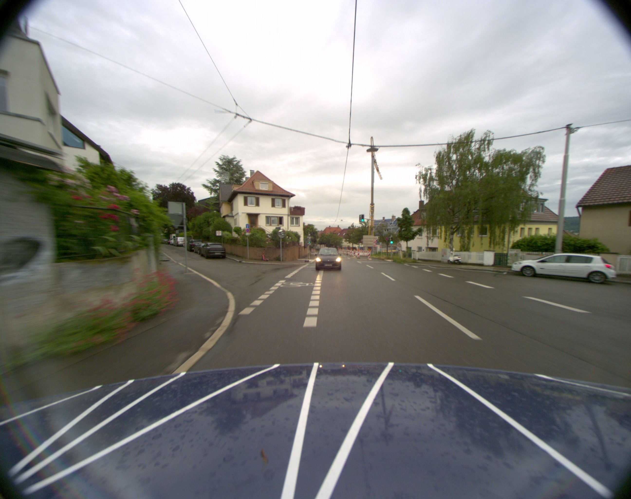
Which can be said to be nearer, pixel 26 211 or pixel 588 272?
pixel 26 211

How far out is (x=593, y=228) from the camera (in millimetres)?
16362

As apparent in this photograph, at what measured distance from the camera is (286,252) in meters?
22.4

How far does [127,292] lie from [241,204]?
2896 cm

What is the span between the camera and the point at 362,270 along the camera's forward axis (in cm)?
1389

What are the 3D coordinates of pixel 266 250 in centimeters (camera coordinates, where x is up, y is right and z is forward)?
(11, -506, 2256)

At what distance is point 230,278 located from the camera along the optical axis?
11.5m

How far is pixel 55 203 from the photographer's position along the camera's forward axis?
3366 mm

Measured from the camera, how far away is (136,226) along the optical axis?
7087 mm

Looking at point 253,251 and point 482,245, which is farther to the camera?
point 482,245

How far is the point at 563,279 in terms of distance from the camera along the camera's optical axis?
12.3m

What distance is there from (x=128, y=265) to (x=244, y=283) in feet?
18.0

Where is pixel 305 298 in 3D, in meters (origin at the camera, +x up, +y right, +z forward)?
(-1.47, -0.36, 7.00)

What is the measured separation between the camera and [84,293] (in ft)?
12.8

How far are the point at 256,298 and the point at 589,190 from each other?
26042 mm

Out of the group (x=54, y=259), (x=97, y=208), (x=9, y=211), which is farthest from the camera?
(x=97, y=208)

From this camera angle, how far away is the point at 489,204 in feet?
63.6

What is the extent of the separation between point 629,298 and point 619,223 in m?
12.9

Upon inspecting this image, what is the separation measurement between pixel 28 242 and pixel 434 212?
2403 cm

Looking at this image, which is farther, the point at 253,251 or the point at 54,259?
the point at 253,251

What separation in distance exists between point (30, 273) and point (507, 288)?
494 inches

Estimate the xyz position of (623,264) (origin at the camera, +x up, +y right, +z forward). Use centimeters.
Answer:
(-77, 1814, 1312)

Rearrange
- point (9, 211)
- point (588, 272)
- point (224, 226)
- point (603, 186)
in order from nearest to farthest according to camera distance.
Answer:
point (9, 211) < point (588, 272) < point (603, 186) < point (224, 226)
